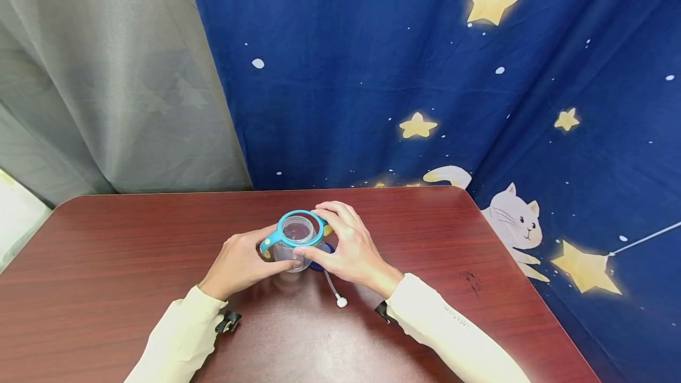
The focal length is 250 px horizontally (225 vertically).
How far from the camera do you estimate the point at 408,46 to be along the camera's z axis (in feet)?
1.377

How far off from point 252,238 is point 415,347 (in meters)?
0.338

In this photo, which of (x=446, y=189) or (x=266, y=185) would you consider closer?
(x=266, y=185)

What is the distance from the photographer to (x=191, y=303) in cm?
33.2

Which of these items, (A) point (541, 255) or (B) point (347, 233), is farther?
(A) point (541, 255)

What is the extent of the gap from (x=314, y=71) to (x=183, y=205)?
0.438 meters

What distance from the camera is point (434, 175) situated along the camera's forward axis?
69.2 cm

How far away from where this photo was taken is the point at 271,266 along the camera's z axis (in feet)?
1.211

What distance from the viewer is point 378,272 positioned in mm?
348

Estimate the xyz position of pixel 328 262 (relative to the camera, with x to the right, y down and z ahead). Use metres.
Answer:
(-0.025, 0.109, 0.344)

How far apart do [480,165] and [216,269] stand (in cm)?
66.5

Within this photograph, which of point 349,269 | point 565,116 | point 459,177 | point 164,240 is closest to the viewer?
point 349,269

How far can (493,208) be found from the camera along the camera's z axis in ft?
2.077

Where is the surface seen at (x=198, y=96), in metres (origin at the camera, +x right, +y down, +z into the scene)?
(-0.269, -0.189, 0.455)

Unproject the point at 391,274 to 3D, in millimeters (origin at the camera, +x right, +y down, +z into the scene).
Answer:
(63, 131, 354)

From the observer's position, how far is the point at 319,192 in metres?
0.666

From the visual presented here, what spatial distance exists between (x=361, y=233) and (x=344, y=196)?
308 mm

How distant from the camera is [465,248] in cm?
58.6

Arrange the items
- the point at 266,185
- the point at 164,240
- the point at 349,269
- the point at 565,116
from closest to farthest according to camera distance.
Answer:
1. the point at 349,269
2. the point at 565,116
3. the point at 164,240
4. the point at 266,185

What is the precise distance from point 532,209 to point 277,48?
0.583 metres

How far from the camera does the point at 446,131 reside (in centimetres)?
57.6

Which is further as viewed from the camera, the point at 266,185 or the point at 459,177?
the point at 459,177

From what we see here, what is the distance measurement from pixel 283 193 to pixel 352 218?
1.061 ft
